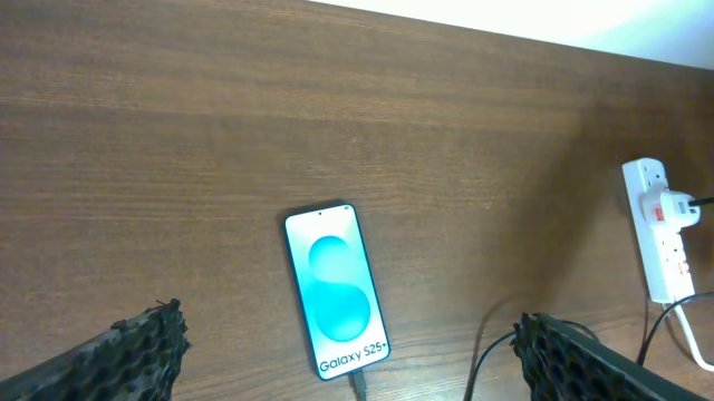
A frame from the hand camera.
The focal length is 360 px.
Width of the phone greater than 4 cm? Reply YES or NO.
YES
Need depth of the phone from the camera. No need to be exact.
36 cm
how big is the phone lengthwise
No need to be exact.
16 cm
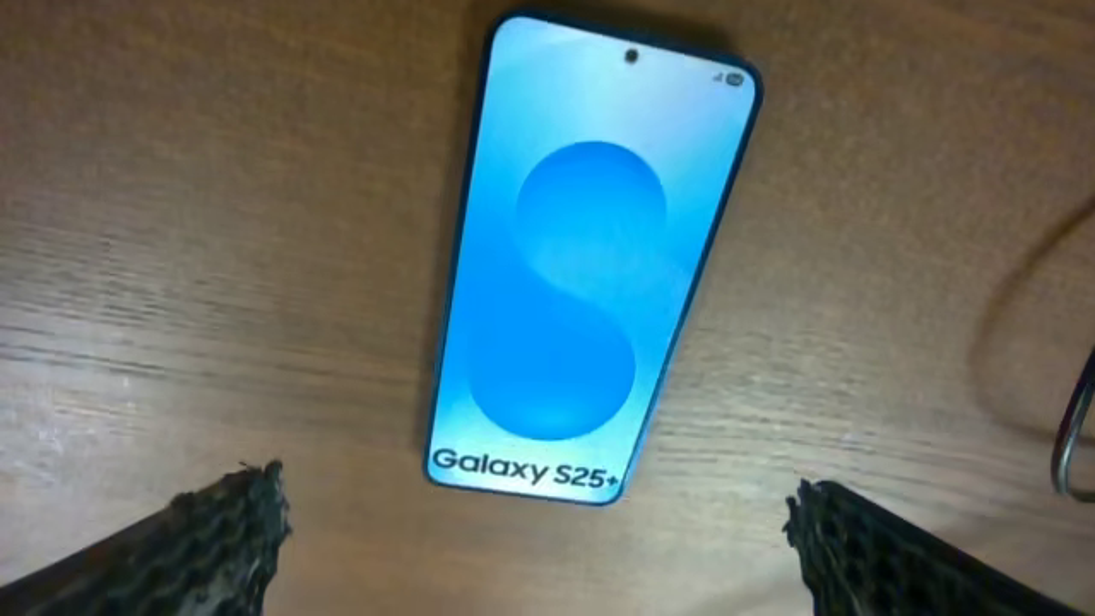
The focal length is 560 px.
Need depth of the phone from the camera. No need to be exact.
15 cm
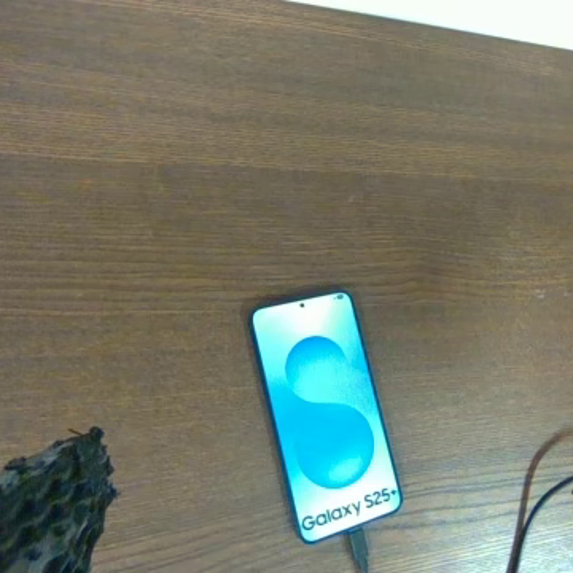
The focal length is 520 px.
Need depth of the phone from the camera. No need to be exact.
35 cm
